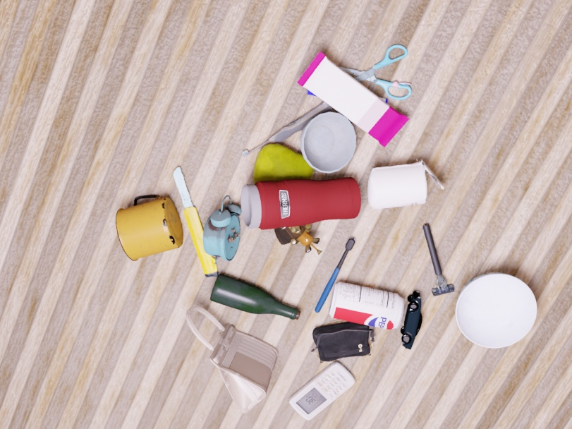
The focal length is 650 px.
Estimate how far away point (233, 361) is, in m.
1.179
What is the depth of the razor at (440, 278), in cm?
121.5
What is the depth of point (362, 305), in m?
1.188
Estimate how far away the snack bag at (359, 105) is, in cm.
113.0
